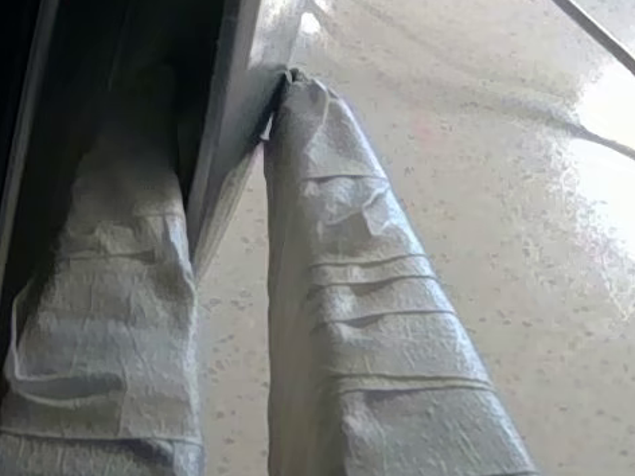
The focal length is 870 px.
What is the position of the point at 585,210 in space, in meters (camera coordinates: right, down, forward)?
(0.122, -0.014, 0.441)

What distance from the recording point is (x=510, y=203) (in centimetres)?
42.3

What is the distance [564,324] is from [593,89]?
18.6 cm

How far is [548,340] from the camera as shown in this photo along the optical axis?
375 mm

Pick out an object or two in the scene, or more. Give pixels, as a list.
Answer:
- white cable (568, 6)

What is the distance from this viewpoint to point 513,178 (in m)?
0.436

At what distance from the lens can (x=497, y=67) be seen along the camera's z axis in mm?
495

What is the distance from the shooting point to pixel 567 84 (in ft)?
1.673

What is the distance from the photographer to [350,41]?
46.2cm

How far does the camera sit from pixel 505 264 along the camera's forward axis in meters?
0.394

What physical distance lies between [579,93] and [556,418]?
0.222m

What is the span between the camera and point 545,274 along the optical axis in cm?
40.0

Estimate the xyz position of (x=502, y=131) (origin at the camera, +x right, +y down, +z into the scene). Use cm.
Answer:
(8.9, -5.5, 45.8)
